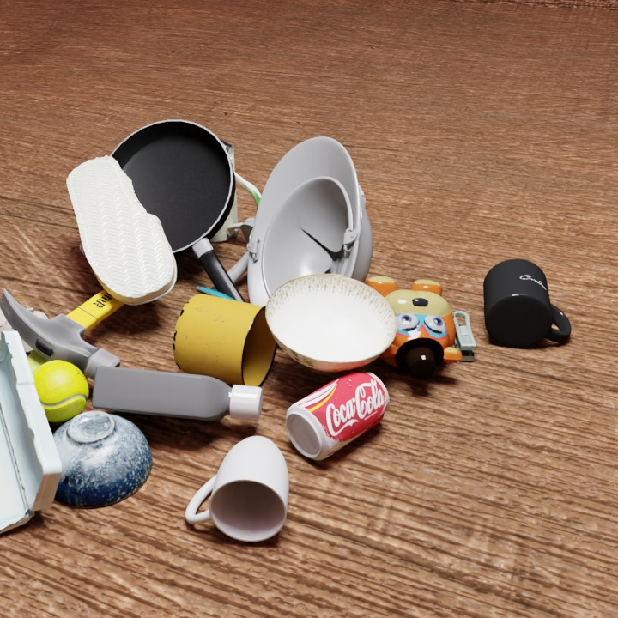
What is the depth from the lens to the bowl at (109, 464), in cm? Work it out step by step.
Opposite edges: (59, 457), (152, 457)
True size across the view ~ 9.5 cm
Size in the image = 152 - 59 = 93 px
Focal length ~ 790 px
Distance from the camera = focal length * true size / size in the image = 790 * 9.5 / 93 = 80.7 cm
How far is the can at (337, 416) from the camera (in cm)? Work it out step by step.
Opposite edges: (292, 443), (384, 385)
True size across the view ~ 11.6 cm
Size in the image = sqrt((384 - 292)**2 + (443 - 385)**2) = 109 px
Distance from the camera = focal length * true size / size in the image = 790 * 11.6 / 109 = 84.1 cm
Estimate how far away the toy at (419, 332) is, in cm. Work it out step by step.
Opposite edges: (380, 355), (472, 355)
True size across the view ~ 11.1 cm
Size in the image = 472 - 380 = 92 px
Distance from the camera = focal length * true size / size in the image = 790 * 11.1 / 92 = 95.3 cm
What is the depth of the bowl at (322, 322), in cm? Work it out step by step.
Opposite edges: (265, 319), (395, 319)
True size across the view ~ 14.8 cm
Size in the image = 395 - 265 = 130 px
Distance from the camera = focal length * true size / size in the image = 790 * 14.8 / 130 = 89.9 cm
